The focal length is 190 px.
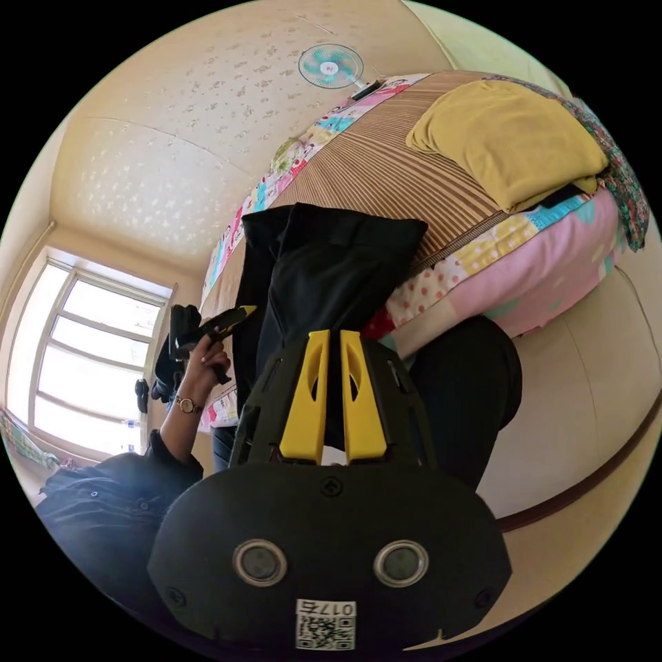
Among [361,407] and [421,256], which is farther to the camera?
[421,256]

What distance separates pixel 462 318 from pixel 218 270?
130.5 centimetres

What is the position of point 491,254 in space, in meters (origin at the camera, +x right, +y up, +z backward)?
(0.171, 0.089, -0.151)

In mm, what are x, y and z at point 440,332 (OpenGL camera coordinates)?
(121, 7, -193)

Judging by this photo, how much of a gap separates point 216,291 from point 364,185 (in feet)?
3.154

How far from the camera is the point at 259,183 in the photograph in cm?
107.2

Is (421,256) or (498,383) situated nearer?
(498,383)

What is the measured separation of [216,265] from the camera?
1216 millimetres

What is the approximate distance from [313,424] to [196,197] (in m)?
1.853

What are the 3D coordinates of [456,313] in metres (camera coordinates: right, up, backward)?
(0.135, 0.027, -0.180)

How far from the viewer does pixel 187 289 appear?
1593 millimetres

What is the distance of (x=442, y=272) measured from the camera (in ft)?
0.619

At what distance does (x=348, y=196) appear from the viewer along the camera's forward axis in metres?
0.346

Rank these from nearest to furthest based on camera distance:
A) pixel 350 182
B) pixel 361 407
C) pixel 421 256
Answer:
1. pixel 361 407
2. pixel 421 256
3. pixel 350 182

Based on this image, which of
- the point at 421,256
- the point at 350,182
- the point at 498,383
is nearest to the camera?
the point at 498,383

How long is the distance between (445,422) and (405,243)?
20.1 centimetres

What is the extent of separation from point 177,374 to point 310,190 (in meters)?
0.760

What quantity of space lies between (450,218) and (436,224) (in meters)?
0.021

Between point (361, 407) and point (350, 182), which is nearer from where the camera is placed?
point (361, 407)

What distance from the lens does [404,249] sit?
0.194m

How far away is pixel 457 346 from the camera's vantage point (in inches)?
7.10

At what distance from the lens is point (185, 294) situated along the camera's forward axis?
1.574 meters

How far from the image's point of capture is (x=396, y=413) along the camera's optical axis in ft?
0.230
